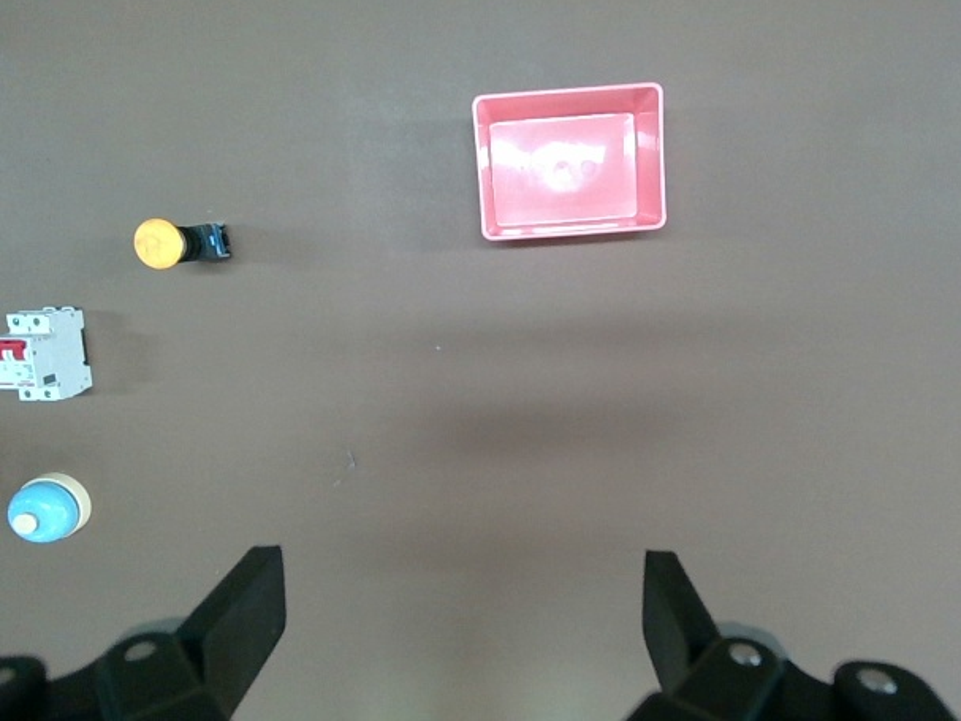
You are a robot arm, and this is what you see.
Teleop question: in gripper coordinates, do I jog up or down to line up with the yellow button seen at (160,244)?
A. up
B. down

A. up

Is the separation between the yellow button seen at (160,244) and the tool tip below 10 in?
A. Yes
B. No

B. No

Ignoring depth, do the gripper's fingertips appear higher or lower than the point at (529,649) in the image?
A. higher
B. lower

A. higher

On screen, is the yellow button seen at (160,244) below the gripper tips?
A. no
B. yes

A. no

